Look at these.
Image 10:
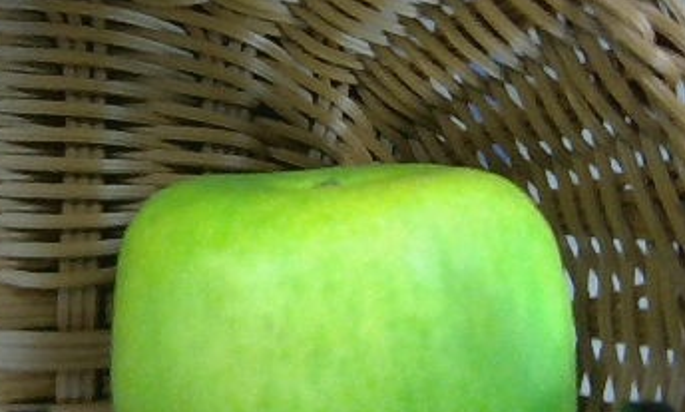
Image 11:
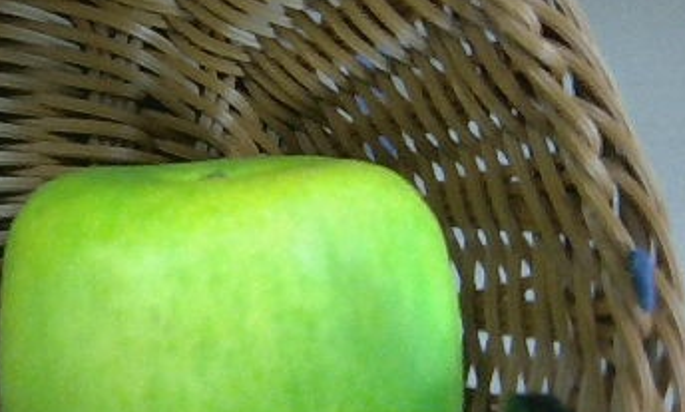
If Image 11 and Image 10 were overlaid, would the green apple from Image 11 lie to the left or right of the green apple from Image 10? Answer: left
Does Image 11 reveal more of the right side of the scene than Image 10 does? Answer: yes
